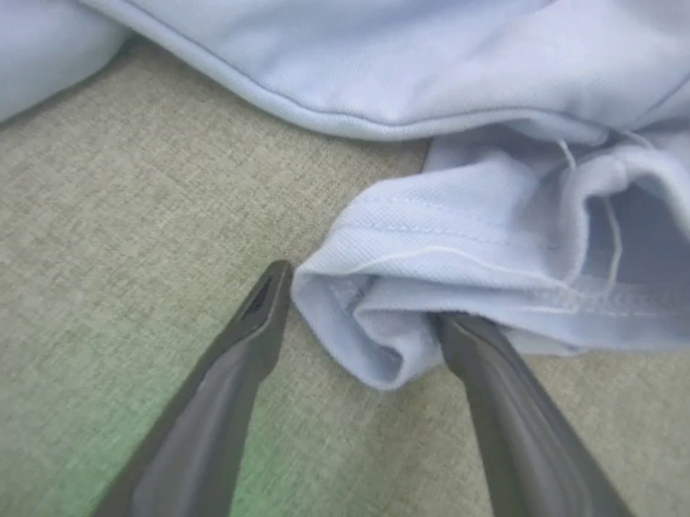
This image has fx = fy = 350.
Find the depth of point (480, 337).
3.1 in.
What's the distance from my viewpoint to point (530, 407)?
2.5 in.
Would you say point (527, 446) lies more than 5 in from where the camera is?
No.
Need depth of point (230, 360) from the camera.
2.8 in.
What's the depth to point (243, 363)?
2.9 in.
What is the Euclidean distance between point (243, 363) and point (480, 337)?
2.0 in.
Estimate how far from the lens point (506, 364) is.
2.8 in.
